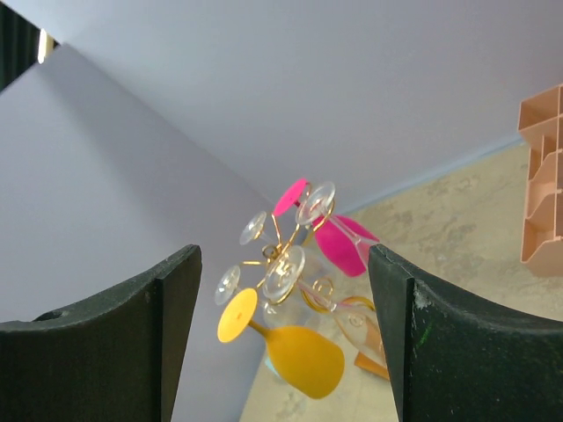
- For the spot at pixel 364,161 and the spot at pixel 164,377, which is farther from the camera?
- the spot at pixel 364,161
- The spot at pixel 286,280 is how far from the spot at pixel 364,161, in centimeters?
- 62.0cm
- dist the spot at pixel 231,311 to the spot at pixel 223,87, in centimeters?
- 64.0cm
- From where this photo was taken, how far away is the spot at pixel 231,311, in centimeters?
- 45.5cm
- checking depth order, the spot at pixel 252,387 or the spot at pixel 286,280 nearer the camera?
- the spot at pixel 286,280
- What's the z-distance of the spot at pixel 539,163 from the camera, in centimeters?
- 59.1cm
